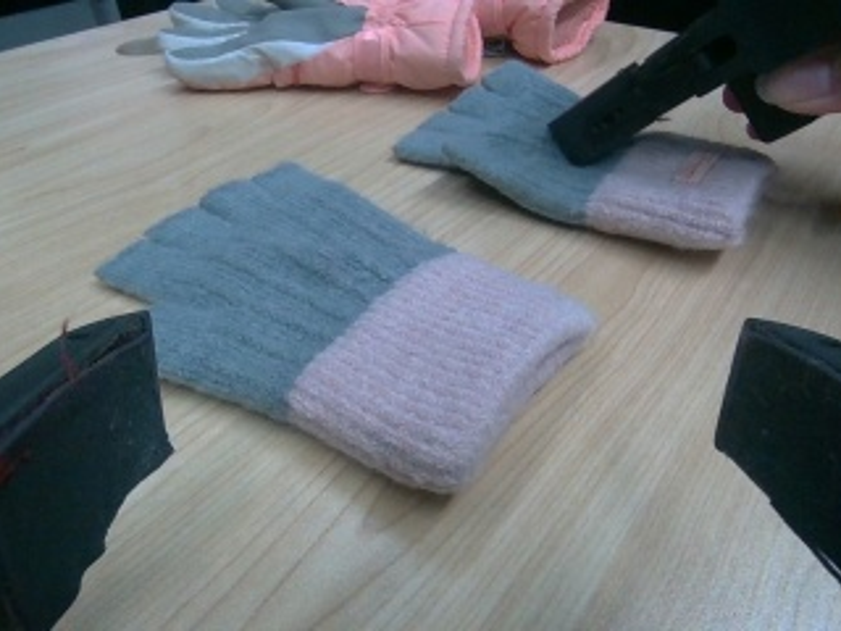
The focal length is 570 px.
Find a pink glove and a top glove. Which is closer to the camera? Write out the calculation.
Pink glove: at (555, 32), depth ≈ 36.9 cm
Top glove: at (311, 43), depth ≈ 32.5 cm
Depths: 32.5 < 36.9
Closer to the camera: top glove
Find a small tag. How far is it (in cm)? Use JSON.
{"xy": [700, 161], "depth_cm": 23.1}
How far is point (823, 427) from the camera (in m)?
0.071
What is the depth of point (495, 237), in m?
0.224
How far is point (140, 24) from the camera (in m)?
0.475
